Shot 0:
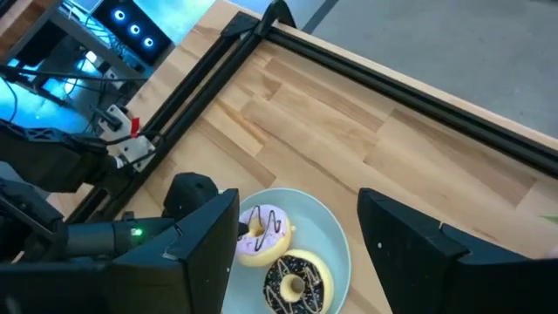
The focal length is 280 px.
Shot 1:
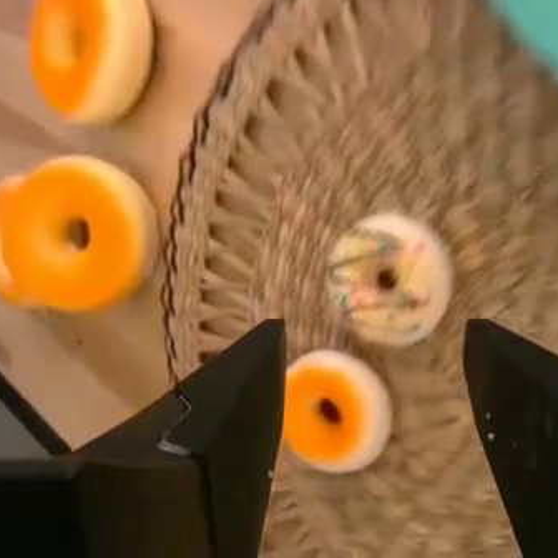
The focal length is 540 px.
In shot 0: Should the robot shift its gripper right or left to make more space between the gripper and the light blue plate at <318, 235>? Left
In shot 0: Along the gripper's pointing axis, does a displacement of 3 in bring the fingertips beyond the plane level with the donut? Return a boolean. False
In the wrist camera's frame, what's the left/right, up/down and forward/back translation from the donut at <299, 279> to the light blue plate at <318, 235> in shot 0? 1.1 in right, then 1.7 in up, then 1.2 in forward
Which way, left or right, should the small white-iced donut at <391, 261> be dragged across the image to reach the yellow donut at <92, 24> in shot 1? Left
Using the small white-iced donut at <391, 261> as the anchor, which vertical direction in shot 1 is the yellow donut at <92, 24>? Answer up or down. Up
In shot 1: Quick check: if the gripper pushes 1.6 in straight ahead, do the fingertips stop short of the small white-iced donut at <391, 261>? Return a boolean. True
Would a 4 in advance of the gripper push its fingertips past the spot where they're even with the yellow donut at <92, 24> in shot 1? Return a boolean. False
